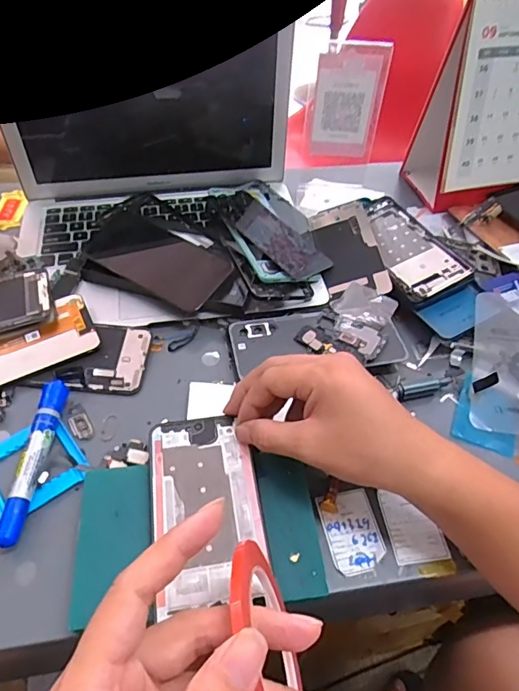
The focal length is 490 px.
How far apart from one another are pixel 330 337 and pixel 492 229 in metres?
0.291

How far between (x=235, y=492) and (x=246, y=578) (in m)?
0.122

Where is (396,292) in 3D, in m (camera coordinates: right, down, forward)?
(0.139, -0.053, 0.497)

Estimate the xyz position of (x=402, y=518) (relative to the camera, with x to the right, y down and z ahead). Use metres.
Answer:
(0.108, 0.131, 0.370)

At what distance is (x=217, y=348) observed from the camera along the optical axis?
0.472m

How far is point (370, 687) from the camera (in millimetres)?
890

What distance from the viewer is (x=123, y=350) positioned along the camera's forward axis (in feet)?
1.494

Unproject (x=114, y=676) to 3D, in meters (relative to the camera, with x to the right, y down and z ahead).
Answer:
(-0.057, 0.129, 0.191)

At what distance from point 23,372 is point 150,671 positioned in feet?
0.978

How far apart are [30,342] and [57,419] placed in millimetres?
92

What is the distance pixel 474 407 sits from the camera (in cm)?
43.4

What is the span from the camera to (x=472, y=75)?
536 millimetres

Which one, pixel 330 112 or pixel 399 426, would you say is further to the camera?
pixel 330 112

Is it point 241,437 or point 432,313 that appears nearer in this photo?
point 241,437

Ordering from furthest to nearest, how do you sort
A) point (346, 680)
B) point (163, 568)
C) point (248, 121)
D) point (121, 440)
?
point (346, 680) > point (248, 121) > point (121, 440) > point (163, 568)

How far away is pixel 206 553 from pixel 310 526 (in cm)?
7.5

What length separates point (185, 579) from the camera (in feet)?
1.039

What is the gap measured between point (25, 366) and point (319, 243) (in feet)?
1.077

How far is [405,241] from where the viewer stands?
543mm

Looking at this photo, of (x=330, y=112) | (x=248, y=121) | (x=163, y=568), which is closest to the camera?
(x=163, y=568)

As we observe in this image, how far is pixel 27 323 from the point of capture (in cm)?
45.1

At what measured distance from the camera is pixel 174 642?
0.714 ft
